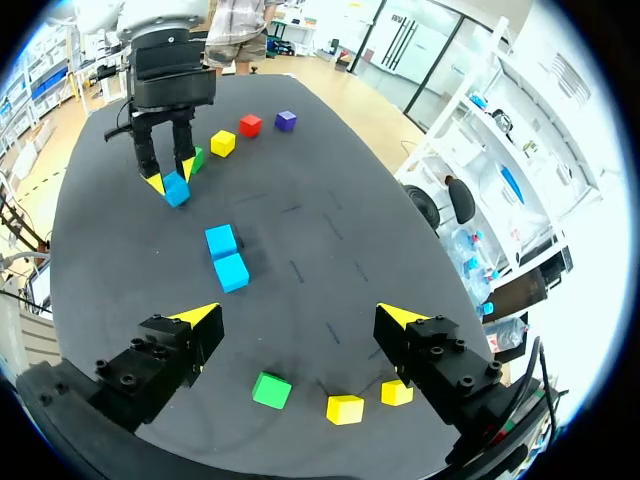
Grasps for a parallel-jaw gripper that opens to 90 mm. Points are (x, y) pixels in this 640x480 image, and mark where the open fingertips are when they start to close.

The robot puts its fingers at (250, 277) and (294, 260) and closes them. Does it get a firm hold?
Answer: No

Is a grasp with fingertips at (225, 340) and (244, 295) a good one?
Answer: No

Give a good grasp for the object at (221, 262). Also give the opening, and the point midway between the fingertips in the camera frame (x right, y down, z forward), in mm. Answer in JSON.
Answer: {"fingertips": [[211, 284], [252, 268]], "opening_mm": 52, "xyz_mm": [-84, 49, 227]}

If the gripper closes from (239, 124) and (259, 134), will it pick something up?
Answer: Yes

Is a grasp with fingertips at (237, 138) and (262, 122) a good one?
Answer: Yes

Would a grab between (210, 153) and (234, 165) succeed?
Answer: No

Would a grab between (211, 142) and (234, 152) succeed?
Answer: Yes

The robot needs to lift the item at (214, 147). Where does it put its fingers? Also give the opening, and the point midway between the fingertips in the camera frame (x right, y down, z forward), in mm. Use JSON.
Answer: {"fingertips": [[205, 141], [242, 152]], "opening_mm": 75, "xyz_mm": [-142, -148, 320]}

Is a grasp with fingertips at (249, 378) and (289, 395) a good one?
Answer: Yes

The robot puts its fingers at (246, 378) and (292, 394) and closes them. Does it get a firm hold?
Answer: Yes

